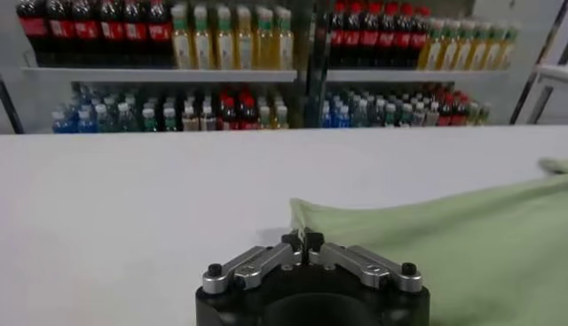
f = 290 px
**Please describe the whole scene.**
A black and silver gripper holds the corner of a pale green cloth over a white surface. Behind it are shelves lined with rows of bottles with different coloured contents, including dark and yellowish ones. The background is a little blurry.

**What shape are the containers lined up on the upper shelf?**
Tall bottles with narrow necks

**What depth would a depth sensor at the camera report for the surface at (514, 314)? Reply in plain English.**
Measured from the camera, the surface at (514, 314) is 8.3 in away.

**Calculate the distance from the surface at (526, 275) to the point at (134, 204). Reply in plain English.**
From the surface at (526, 275) to the point at (134, 204) it is 13.7 in.

**in the picture how much farther away the surface at (539, 69) is than the surface at (526, 275)
Reply in plain English.**
From the camera, the surface at (539, 69) is more distant than the surface at (526, 275) by 35.7 in.

**Say the depth of the point at (134, 204). Reply in plain English.**
Seen from the camera, the point at (134, 204) lies at a depth of 11.0 in.

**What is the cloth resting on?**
A plain white surface

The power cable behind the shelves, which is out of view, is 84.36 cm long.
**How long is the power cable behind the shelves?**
The power cable is 84.36 cm long.

